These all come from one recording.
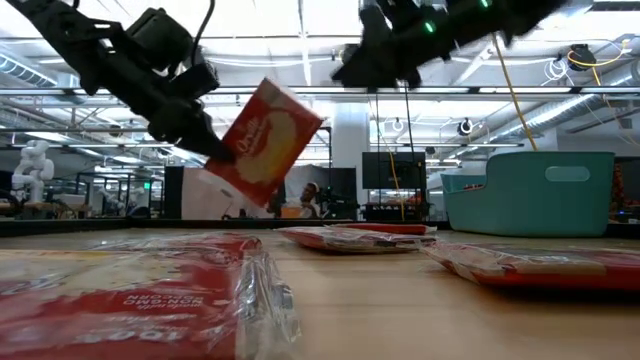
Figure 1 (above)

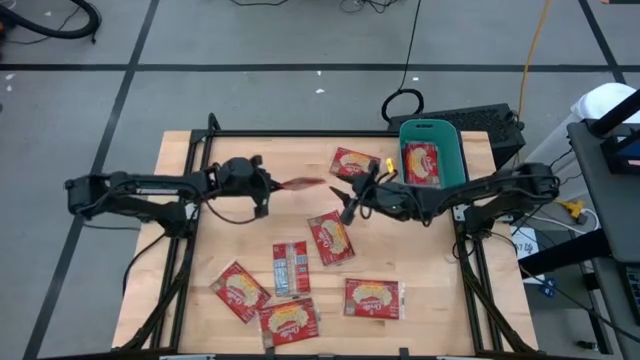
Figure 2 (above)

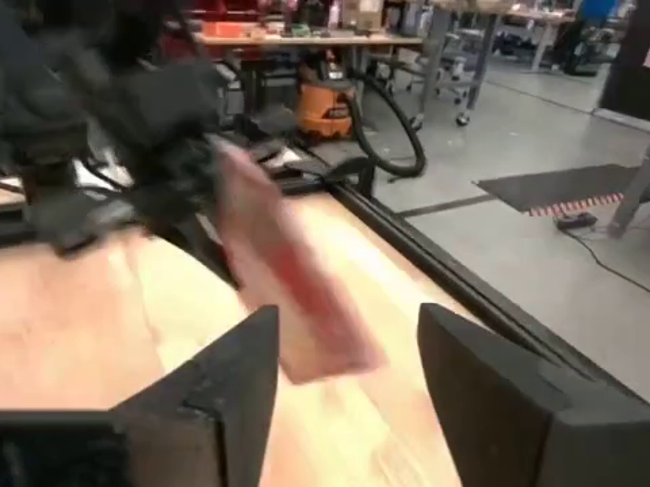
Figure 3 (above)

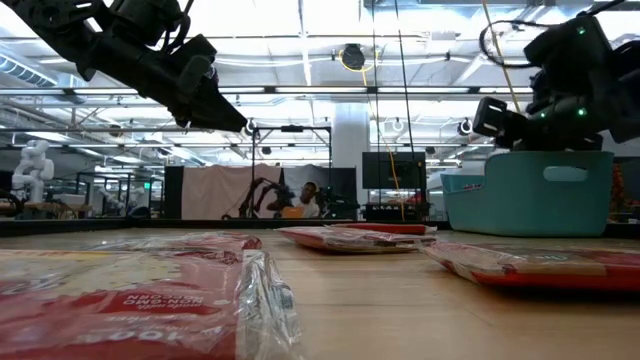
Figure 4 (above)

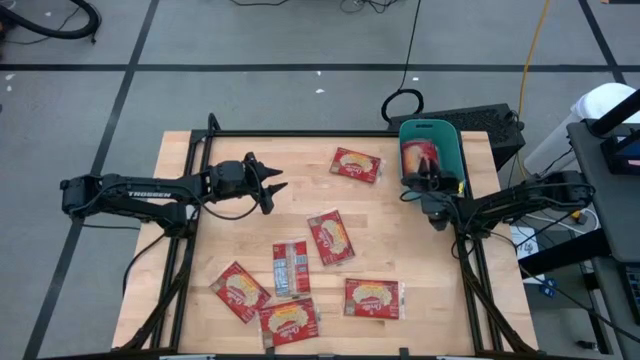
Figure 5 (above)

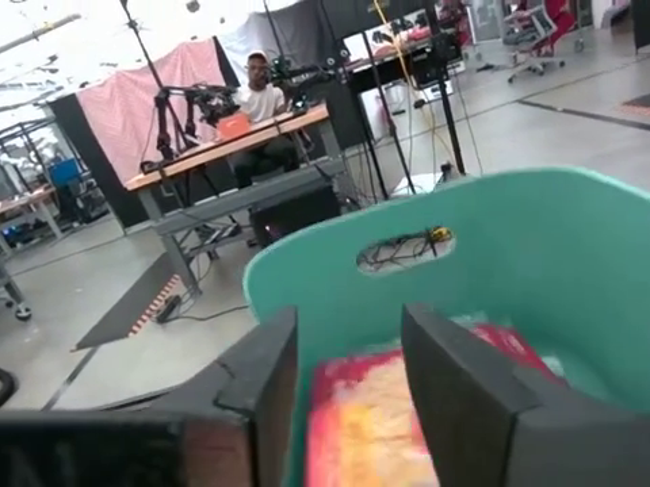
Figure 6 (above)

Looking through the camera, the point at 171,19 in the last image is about 15.4 feet away.
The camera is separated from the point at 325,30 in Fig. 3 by 10.2 feet.
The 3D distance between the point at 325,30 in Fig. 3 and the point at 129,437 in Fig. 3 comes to 11.3 feet.
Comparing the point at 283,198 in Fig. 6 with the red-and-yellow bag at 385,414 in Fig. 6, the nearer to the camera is the red-and-yellow bag at 385,414 in Fig. 6.
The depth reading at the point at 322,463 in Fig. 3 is 1.0 feet.
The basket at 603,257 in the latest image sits 0.6 feet from the camera.
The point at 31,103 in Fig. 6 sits 16.4 feet from the camera.
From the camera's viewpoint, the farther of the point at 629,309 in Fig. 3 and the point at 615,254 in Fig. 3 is the point at 615,254 in Fig. 3.
